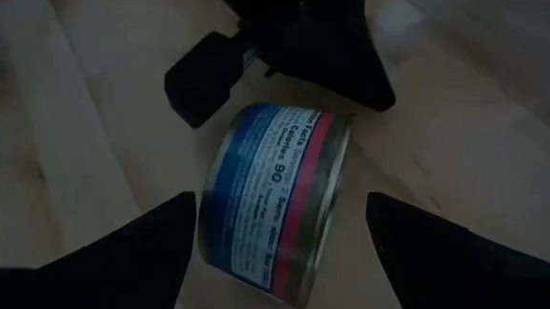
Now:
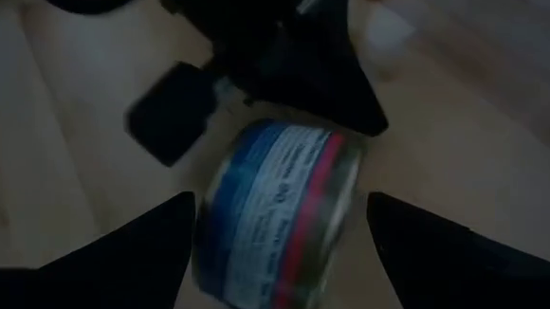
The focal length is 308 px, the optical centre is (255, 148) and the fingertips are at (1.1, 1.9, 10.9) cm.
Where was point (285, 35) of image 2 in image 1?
[307, 13]
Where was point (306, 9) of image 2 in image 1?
out of view
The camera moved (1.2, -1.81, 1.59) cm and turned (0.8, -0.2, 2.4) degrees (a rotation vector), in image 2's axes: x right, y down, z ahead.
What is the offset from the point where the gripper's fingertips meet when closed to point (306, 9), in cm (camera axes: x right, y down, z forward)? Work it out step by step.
Match in image 1: out of view, so can't triangulate
Estimated depth ≈ 15.0 cm
Right of the camera = (x - centre x) · depth / focal length = (306 - 255) · 15.0 / 308 = 2.5 cm
Down from the camera = (y - centre y) · depth / focal length = (9 - 148) · 15.0 / 308 = -6.8 cm
Offset = (right, down, depth) - fingertips = (2.5, -6.8, 15.0) - (1.1, 1.9, 10.9) = (1.4, -8.7, 4.1) cm
Between the fingers? no
